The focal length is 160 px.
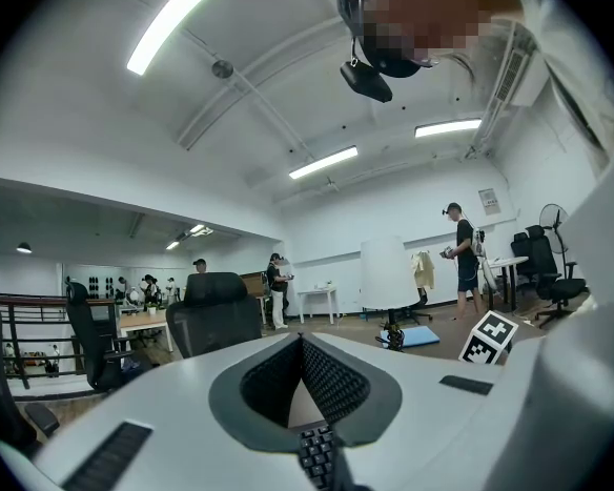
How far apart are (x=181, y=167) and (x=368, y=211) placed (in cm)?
392.9

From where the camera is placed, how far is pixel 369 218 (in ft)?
12.05

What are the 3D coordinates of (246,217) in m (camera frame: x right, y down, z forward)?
(-1.331, -0.637, 3.352)

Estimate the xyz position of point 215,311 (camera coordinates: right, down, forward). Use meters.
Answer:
(-0.486, 0.346, 0.723)

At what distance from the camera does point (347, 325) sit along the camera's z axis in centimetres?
312.8

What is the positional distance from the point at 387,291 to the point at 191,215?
2.81 meters

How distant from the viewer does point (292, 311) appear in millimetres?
4303

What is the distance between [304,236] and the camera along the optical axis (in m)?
4.40

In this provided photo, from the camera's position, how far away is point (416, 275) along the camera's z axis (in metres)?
2.18

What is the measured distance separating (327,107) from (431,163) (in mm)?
2810

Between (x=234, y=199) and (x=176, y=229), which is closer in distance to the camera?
(x=234, y=199)

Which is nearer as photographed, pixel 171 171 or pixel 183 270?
pixel 171 171

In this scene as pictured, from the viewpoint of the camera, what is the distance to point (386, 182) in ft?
11.52

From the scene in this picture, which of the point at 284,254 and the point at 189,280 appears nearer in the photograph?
the point at 189,280

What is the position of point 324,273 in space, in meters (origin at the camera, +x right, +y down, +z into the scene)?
(0.467, 0.763, 4.187)

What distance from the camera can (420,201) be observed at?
124.44 inches

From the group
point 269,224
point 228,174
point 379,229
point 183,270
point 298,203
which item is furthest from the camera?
point 183,270

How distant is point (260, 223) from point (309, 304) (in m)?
2.57

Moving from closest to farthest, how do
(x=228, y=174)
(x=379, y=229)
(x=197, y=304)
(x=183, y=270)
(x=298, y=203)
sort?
(x=197, y=304)
(x=228, y=174)
(x=379, y=229)
(x=298, y=203)
(x=183, y=270)

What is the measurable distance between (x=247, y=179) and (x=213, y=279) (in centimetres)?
341.6

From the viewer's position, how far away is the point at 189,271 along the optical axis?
595.0 cm

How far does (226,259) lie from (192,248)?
2.60m

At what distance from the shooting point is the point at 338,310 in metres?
3.96
